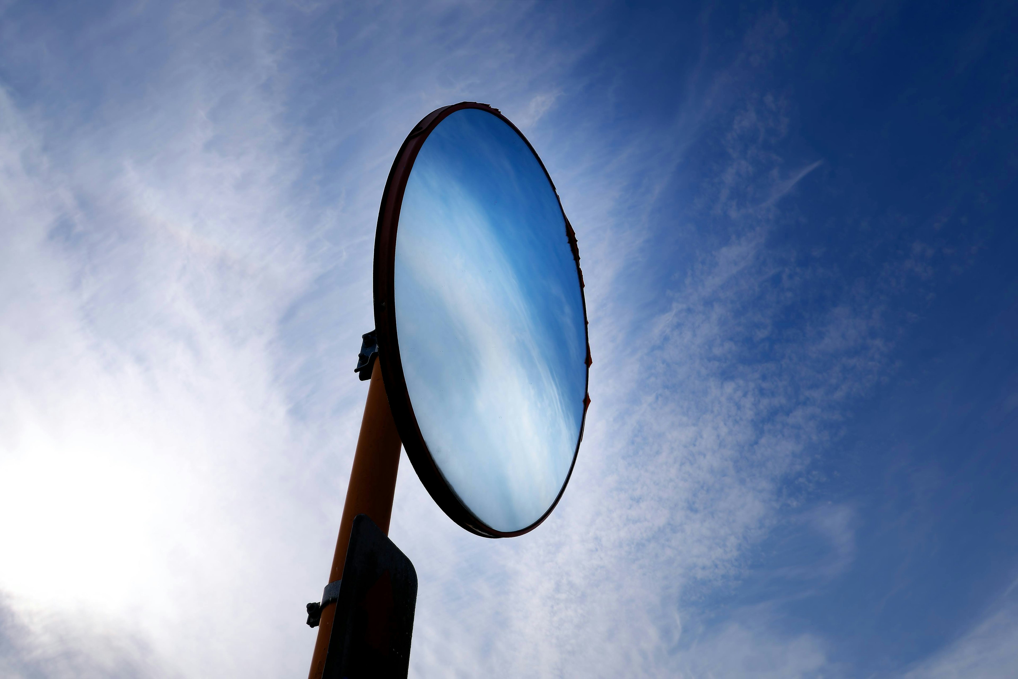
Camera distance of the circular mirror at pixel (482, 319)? About 145.5 cm.
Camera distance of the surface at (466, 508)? About 123.4 cm.
